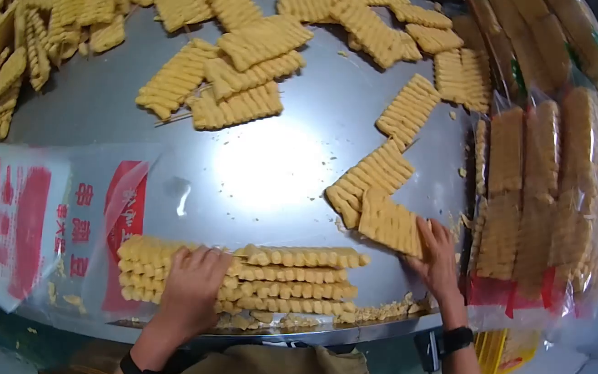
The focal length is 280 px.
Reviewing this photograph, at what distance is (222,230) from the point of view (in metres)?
0.413

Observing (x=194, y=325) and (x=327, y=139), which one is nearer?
(x=194, y=325)

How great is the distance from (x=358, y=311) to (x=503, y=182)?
36.8cm

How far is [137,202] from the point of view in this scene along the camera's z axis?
15.41 inches

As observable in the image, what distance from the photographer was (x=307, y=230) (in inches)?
17.44

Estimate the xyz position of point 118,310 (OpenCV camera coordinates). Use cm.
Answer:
(-28.4, 19.2, 34.1)

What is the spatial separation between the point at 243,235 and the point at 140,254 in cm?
16.2

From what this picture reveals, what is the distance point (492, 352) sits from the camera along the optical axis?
1.033m

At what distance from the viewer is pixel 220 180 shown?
41.9cm

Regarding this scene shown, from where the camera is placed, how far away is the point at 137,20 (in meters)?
0.431

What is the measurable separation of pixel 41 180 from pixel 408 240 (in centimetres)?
67.4

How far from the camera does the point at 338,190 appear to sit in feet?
1.457

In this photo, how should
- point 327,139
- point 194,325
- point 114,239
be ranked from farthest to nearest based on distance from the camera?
1. point 327,139
2. point 114,239
3. point 194,325

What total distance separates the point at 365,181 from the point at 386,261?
147 mm

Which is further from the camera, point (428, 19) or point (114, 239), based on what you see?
point (428, 19)

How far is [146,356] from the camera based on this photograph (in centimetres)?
23.7

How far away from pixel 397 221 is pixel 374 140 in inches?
5.93

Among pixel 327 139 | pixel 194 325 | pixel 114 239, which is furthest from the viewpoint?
pixel 327 139

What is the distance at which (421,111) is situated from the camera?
0.503m

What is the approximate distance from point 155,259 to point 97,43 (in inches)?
17.51

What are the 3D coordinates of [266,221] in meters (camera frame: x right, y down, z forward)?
(-0.050, 0.053, 0.429)

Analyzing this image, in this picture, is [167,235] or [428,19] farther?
[428,19]

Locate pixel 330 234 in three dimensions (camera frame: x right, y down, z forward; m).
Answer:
(0.052, 0.078, 0.451)
